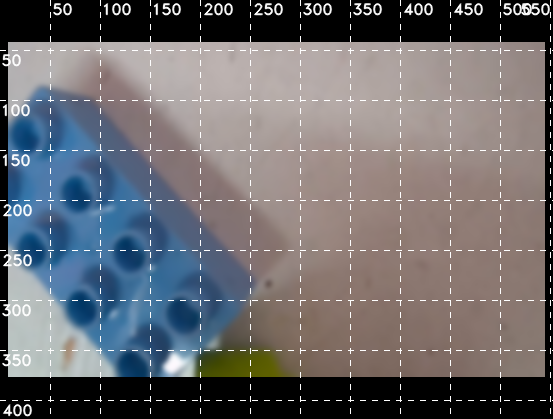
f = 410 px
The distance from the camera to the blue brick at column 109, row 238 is 8.7 centimetres.
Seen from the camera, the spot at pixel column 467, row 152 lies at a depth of 9.3 centimetres.
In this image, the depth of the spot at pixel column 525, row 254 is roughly 9.4 centimetres.
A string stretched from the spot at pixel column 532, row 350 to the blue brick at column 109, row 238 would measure 9.7 centimetres.
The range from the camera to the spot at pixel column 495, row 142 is 9.2 centimetres.
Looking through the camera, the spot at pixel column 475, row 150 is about 9.3 centimetres away.
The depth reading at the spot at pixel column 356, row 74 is 9.3 centimetres.
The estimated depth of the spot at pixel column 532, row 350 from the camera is 9.7 centimetres.
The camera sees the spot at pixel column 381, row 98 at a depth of 9.4 centimetres.
